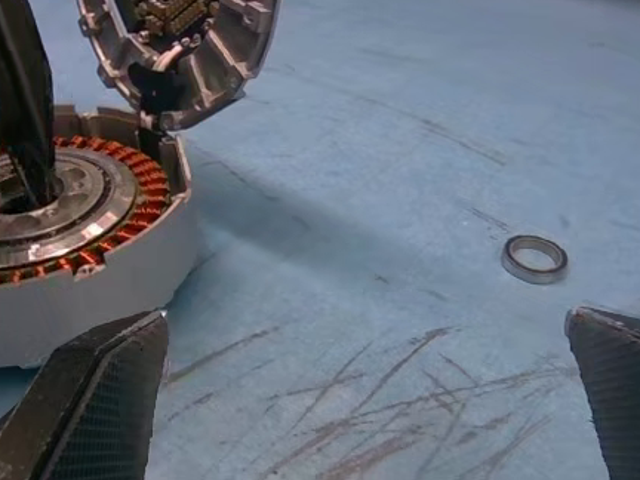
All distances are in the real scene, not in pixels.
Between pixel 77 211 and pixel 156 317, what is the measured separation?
0.08m

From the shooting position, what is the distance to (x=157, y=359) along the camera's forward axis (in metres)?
0.10

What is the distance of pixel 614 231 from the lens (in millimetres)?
212

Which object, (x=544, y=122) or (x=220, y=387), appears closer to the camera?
(x=220, y=387)

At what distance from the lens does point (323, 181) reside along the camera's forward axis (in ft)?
0.75

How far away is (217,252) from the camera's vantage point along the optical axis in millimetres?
193

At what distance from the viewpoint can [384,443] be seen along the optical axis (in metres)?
0.14

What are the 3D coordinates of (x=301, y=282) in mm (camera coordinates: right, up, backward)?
(-6, -13, -183)

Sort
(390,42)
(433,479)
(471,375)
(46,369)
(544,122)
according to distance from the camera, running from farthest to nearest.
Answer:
(390,42) → (544,122) → (471,375) → (433,479) → (46,369)

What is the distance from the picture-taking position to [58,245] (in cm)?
14.9

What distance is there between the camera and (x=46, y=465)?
2.33 inches

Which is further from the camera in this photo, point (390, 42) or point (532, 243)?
point (390, 42)

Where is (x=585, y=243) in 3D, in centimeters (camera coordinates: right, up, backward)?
(9.3, -0.1, -20.6)

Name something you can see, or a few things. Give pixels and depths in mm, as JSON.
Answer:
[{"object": "desk", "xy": [428, 399], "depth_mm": 151}]

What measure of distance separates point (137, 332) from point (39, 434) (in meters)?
0.03

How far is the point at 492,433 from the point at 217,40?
129mm

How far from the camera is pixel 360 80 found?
0.979 feet

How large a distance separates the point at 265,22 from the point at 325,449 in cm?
11.0
